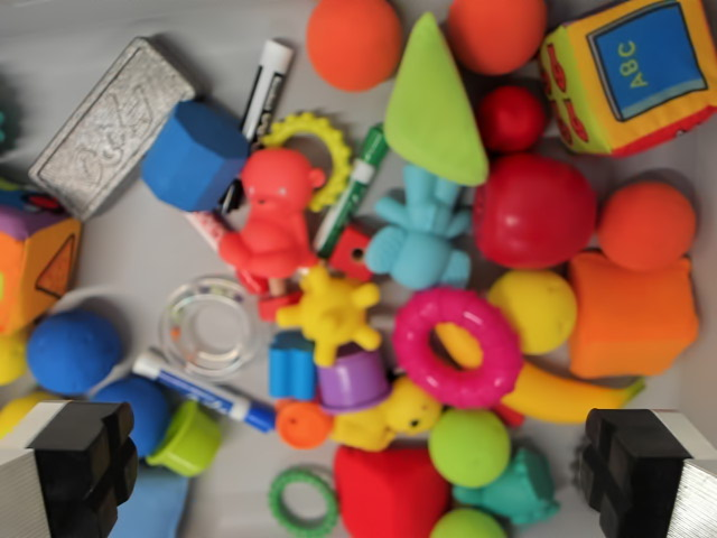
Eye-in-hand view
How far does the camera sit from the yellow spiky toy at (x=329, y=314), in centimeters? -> Maybe 39.1 cm.
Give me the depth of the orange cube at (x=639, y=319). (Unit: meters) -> Estimated at 0.398 m.
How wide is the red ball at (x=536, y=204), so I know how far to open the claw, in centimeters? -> About 7.6 cm, judging by the image.
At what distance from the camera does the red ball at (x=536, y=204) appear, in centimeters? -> 34.8 cm from the camera.
